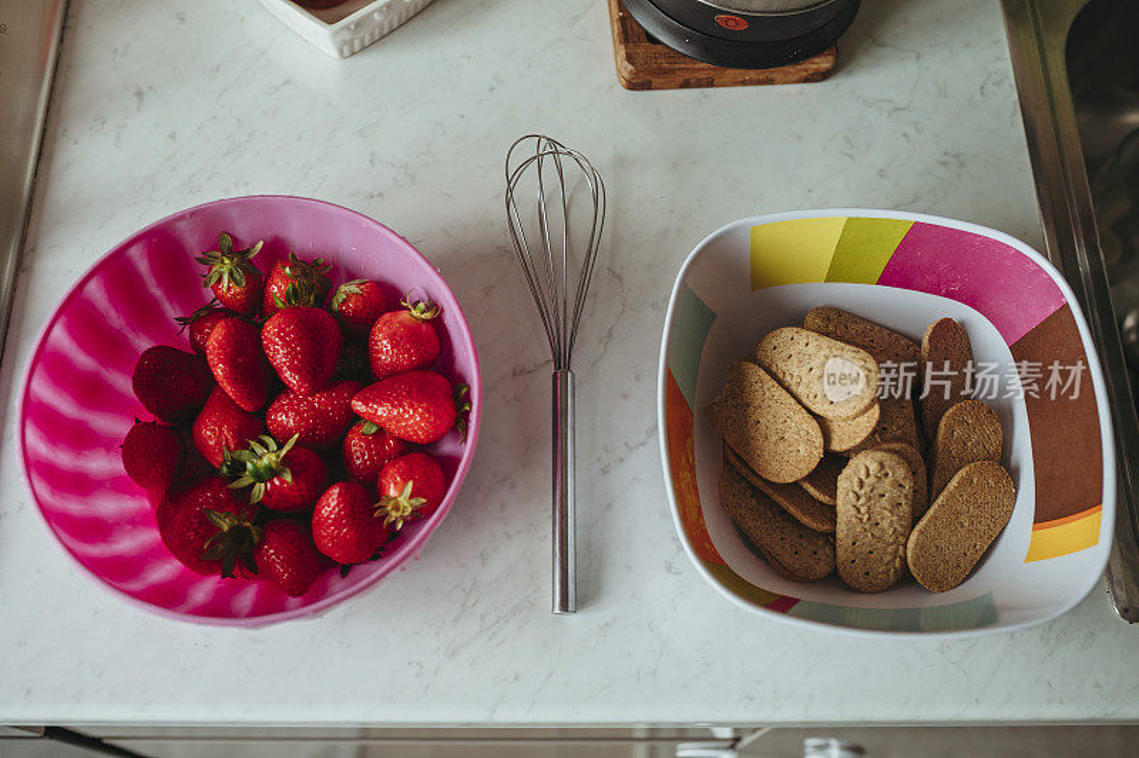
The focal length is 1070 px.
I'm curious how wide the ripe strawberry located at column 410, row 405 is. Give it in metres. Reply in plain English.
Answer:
Width-wise, the ripe strawberry located at column 410, row 405 comes in at 0.035 metres.
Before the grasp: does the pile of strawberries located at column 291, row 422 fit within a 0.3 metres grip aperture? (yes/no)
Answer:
Yes.
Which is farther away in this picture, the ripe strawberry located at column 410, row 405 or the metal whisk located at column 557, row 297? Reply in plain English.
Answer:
For the ripe strawberry located at column 410, row 405 versus the metal whisk located at column 557, row 297, the deeper object is the metal whisk.
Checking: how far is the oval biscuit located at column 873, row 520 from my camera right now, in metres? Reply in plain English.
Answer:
Relative to the camera, the oval biscuit located at column 873, row 520 sits at a depth of 0.523 metres.
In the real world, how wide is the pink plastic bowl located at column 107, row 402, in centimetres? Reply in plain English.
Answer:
Edge to edge, the pink plastic bowl located at column 107, row 402 spans 23.2 centimetres.
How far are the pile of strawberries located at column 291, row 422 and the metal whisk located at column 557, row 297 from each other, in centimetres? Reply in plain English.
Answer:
The distance from the pile of strawberries located at column 291, row 422 to the metal whisk located at column 557, row 297 is 17.4 centimetres.
